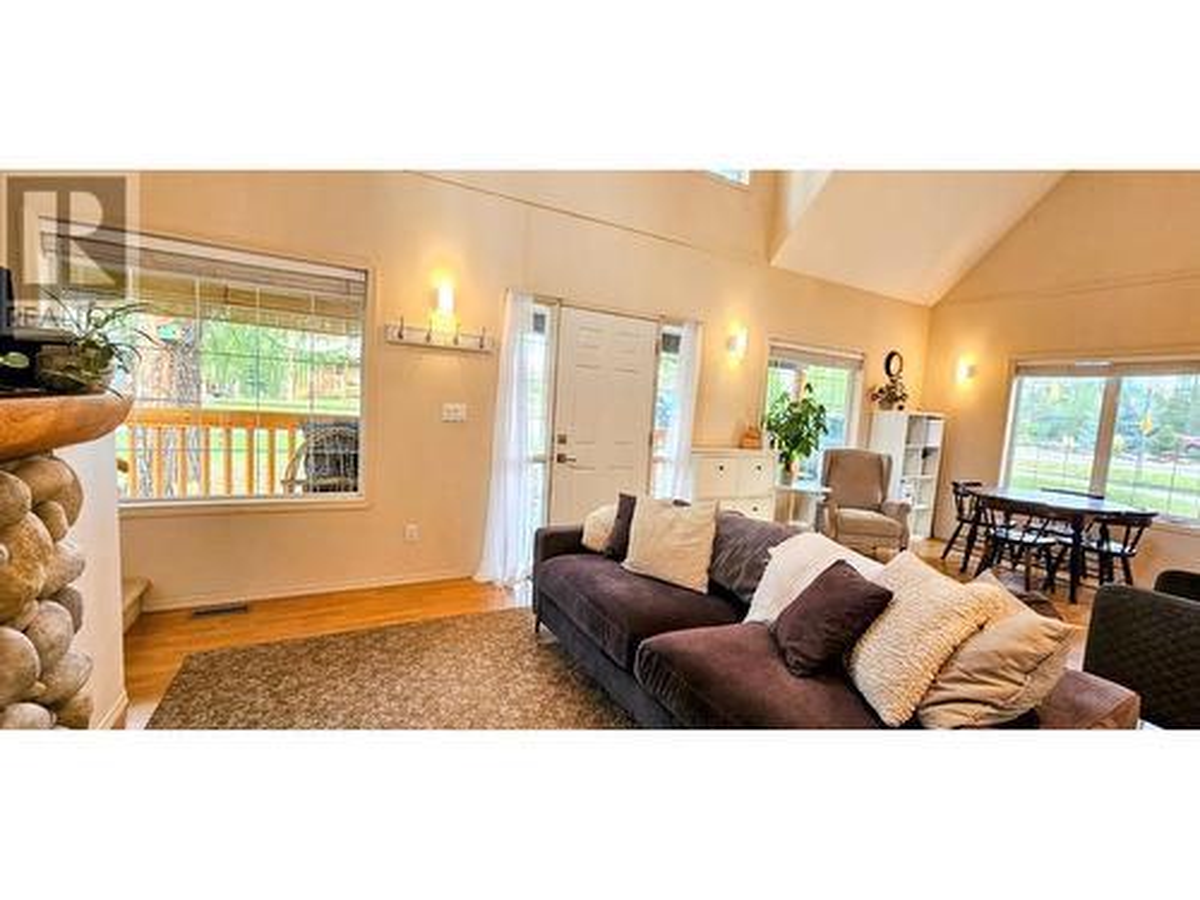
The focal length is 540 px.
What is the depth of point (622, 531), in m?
2.83
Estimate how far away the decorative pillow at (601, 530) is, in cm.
289.7
